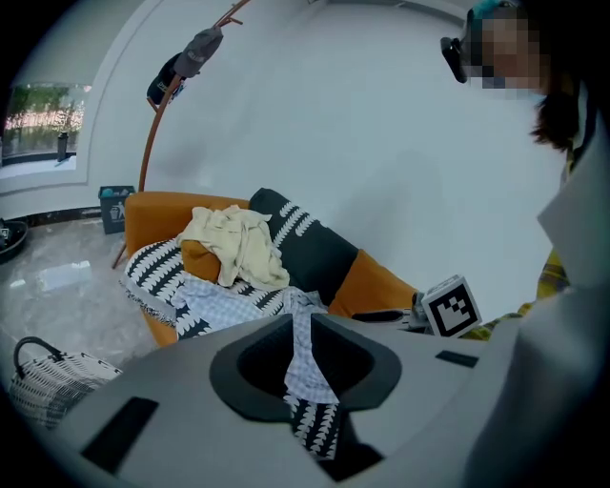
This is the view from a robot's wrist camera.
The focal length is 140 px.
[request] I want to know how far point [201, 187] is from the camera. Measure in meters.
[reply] 1.068
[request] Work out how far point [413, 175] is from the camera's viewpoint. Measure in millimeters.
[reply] 509
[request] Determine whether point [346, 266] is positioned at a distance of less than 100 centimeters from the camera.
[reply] Yes.
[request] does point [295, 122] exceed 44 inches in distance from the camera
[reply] No.
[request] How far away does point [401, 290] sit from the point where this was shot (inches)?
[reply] 17.7
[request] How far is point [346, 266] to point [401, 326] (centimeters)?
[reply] 45.6
